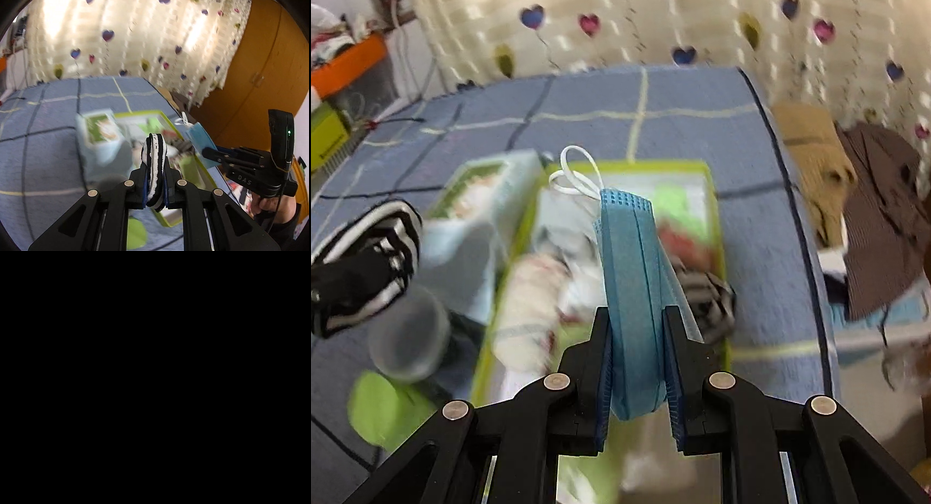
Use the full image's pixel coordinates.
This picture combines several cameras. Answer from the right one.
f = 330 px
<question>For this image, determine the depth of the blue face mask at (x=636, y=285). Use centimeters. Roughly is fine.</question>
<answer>11 centimeters</answer>
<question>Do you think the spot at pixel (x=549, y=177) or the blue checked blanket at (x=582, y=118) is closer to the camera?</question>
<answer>the spot at pixel (x=549, y=177)</answer>
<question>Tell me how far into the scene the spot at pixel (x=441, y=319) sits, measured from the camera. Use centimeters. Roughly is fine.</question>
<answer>20 centimeters</answer>
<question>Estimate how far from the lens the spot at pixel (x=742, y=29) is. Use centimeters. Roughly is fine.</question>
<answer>49 centimeters</answer>
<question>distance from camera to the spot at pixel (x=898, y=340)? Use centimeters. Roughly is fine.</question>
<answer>48 centimeters</answer>
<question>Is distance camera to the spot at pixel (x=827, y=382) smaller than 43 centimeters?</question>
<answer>yes</answer>
